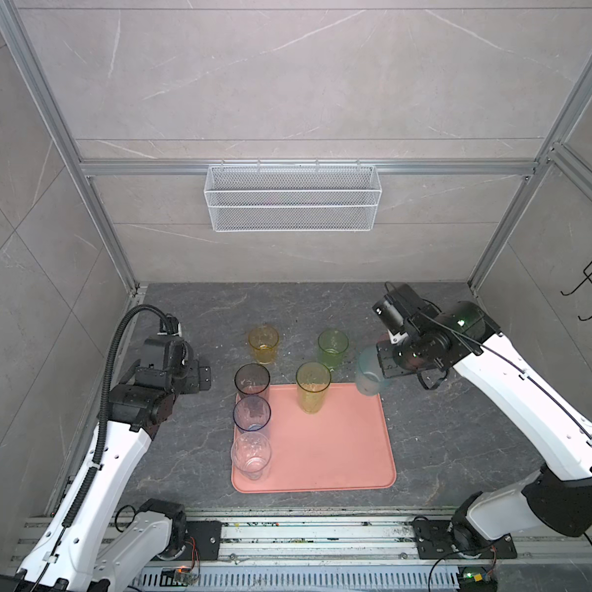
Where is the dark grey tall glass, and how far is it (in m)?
(255, 378), 0.812 m
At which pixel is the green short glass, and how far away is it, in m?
(331, 348), 1.044 m
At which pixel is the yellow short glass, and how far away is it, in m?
(265, 350), 0.972 m
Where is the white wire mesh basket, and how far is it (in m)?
(234, 204), 0.903 m
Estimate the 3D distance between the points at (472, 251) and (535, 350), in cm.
37.2
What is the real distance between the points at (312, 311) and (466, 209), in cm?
55.3
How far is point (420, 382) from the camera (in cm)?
59.5
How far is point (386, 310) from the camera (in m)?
0.56
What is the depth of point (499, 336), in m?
0.47
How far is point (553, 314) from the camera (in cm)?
93.2
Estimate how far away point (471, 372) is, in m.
0.46
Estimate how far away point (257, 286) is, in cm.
123.4
